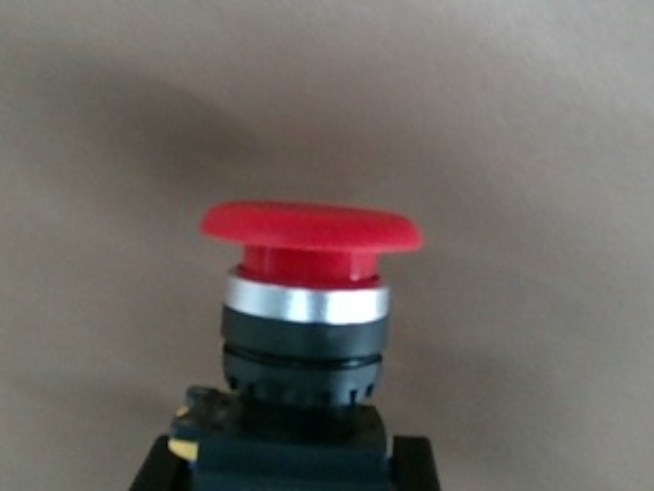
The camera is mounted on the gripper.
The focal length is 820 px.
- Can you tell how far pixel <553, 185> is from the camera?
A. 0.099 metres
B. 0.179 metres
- B
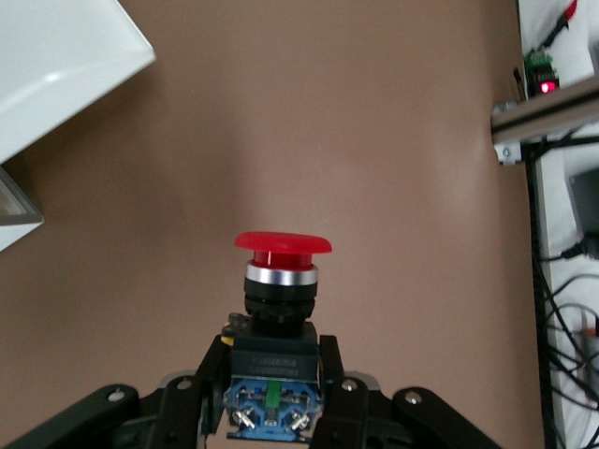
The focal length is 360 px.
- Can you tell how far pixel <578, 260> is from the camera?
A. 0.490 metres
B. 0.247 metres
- A
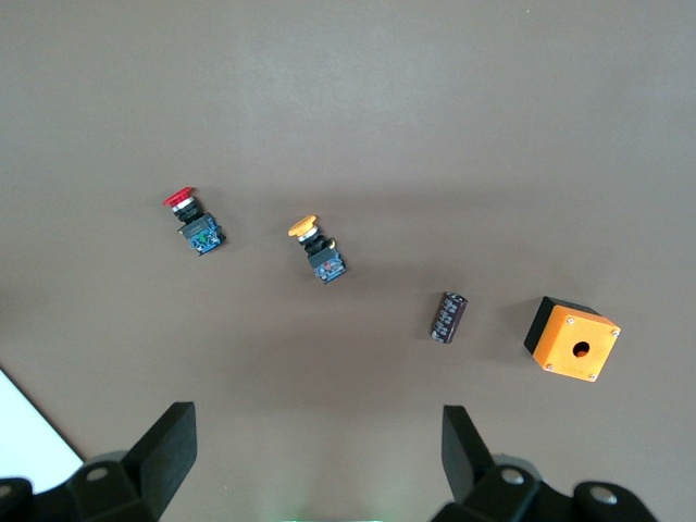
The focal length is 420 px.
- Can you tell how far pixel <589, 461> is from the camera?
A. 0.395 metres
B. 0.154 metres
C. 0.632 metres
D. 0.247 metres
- C
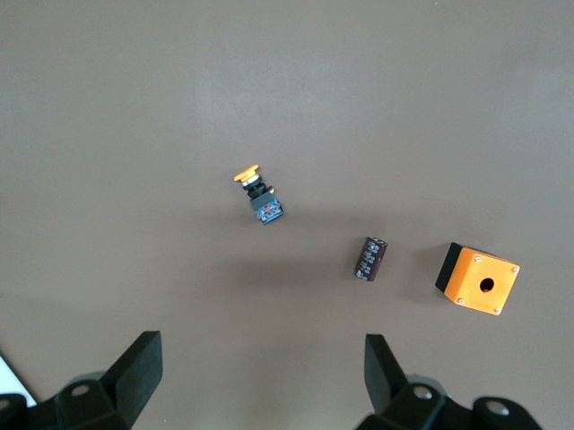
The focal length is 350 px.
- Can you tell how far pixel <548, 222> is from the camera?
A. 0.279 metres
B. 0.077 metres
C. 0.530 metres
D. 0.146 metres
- C
